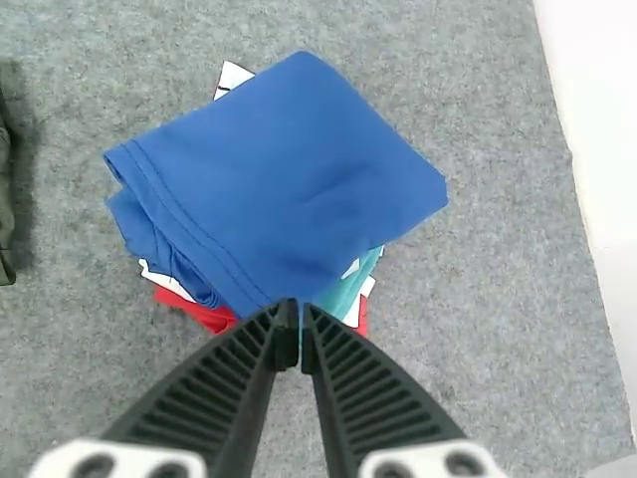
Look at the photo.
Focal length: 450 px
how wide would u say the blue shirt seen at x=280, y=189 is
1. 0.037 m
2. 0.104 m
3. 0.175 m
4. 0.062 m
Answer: 3. 0.175 m
